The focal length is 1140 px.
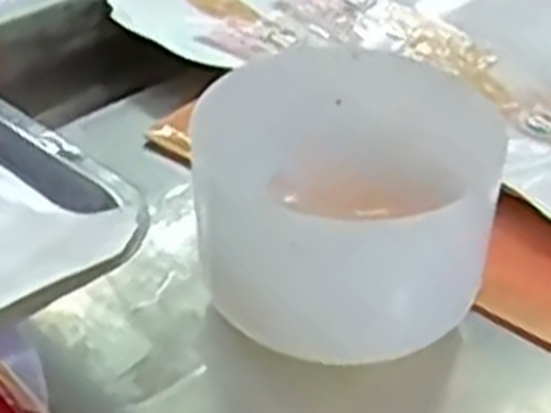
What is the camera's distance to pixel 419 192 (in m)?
0.502

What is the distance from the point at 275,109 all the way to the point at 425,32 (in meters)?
0.187

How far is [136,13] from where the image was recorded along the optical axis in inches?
24.93

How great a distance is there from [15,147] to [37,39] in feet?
0.534

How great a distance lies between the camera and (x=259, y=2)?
26.42 inches

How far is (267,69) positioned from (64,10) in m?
0.185

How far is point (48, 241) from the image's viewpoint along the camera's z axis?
43.1 cm

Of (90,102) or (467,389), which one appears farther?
(90,102)

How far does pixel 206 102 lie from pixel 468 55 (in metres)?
0.203

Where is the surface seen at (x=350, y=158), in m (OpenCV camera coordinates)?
(0.034, -0.021, 0.511)

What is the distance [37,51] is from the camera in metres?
0.620

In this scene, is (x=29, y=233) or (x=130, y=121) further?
(x=130, y=121)

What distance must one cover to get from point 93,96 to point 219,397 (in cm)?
27.1

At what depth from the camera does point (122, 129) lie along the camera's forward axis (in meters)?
0.601

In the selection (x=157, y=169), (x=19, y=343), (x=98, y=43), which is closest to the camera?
(x=19, y=343)

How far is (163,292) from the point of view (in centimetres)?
49.3

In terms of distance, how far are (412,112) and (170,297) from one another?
13.1 cm

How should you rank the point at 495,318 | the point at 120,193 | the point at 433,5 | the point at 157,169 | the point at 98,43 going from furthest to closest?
the point at 433,5
the point at 98,43
the point at 157,169
the point at 495,318
the point at 120,193

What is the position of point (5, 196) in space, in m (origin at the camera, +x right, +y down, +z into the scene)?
(-0.108, -0.004, 0.458)

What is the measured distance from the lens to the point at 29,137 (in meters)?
0.469

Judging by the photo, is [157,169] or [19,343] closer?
[19,343]

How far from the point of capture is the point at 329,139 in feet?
1.681

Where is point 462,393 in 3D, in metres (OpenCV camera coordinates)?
(0.076, 0.076, 0.465)
